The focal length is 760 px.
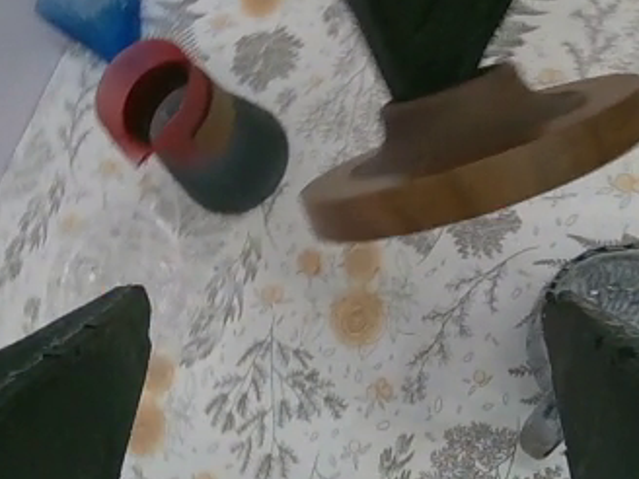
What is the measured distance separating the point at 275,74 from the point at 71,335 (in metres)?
0.512

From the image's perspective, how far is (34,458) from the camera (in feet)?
0.326

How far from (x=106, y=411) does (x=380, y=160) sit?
0.357 feet

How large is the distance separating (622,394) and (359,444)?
413 millimetres

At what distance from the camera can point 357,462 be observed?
0.501m

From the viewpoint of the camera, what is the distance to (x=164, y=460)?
1.815ft

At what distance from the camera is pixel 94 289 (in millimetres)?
617

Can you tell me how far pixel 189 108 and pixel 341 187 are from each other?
0.290 metres

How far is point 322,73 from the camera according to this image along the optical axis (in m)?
0.591

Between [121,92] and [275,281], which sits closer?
[121,92]

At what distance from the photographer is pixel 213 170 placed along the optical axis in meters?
0.531

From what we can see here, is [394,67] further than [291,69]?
No

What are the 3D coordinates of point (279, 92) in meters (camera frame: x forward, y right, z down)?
(0.601, -0.031, -0.117)

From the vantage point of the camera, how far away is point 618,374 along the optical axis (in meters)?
0.108

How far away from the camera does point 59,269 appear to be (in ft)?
2.087

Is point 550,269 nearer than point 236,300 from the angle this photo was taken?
Yes

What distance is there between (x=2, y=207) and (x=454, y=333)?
0.418 metres

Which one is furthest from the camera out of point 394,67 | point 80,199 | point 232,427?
point 80,199

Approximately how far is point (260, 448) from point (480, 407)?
0.507ft

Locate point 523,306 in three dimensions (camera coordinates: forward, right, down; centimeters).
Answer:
(48.6, 13.1, 4.3)

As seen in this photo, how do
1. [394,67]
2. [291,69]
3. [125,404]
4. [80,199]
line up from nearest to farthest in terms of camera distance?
1. [125,404]
2. [394,67]
3. [291,69]
4. [80,199]

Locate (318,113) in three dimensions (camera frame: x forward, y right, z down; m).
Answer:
(0.582, 0.000, -0.097)

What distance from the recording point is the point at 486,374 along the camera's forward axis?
1.587ft
